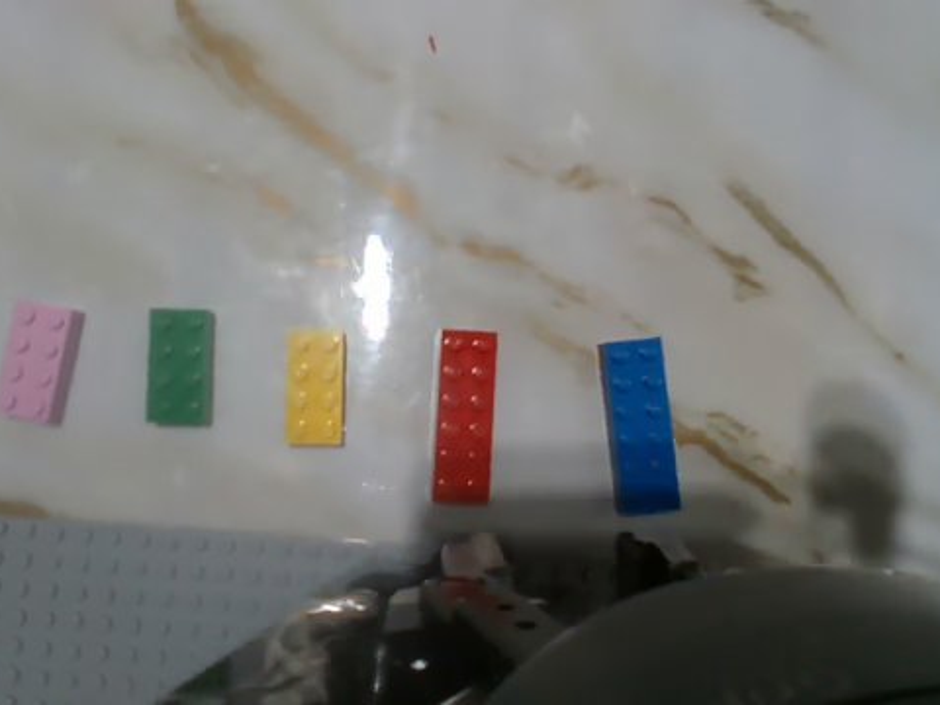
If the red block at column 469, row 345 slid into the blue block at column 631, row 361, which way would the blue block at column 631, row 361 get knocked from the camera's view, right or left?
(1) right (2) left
1
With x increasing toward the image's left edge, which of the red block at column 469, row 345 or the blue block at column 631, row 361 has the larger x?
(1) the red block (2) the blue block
1
